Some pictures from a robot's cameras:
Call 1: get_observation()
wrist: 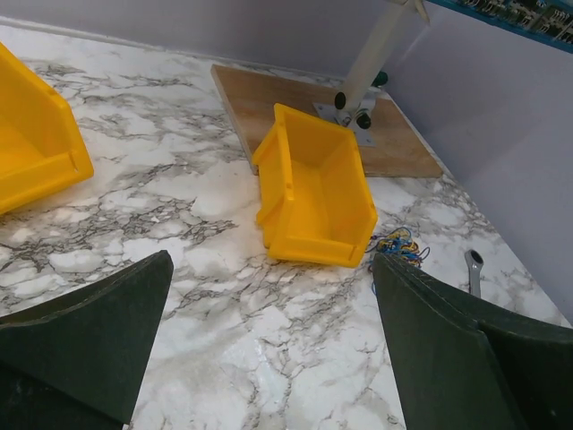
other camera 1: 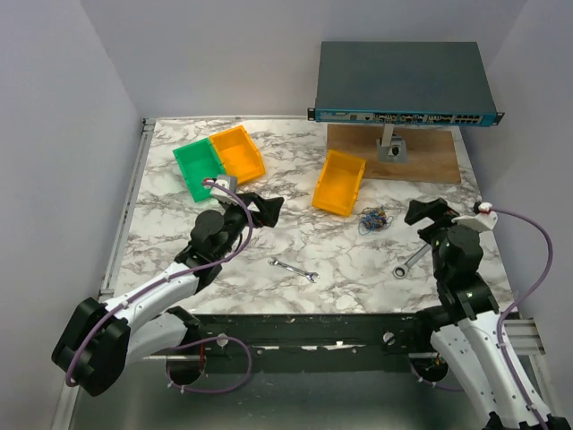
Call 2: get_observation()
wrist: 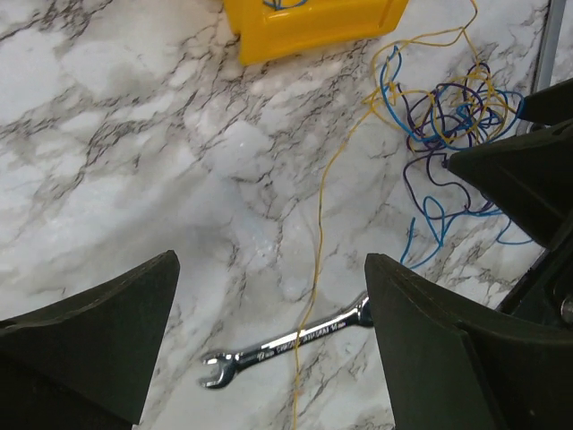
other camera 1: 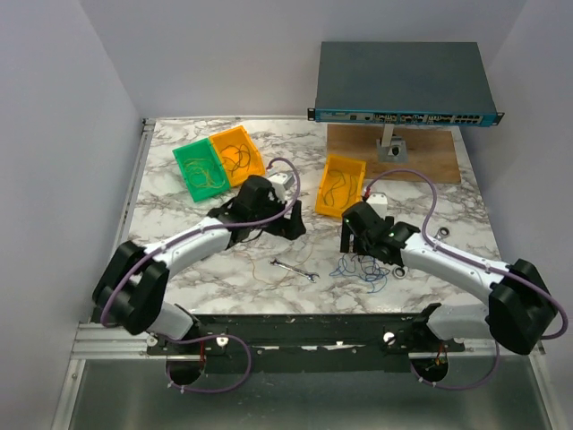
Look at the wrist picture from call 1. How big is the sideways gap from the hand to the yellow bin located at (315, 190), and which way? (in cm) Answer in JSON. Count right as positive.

{"right_cm": 4.4}

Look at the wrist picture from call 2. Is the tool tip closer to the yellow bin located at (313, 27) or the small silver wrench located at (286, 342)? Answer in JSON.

{"result": "small silver wrench"}

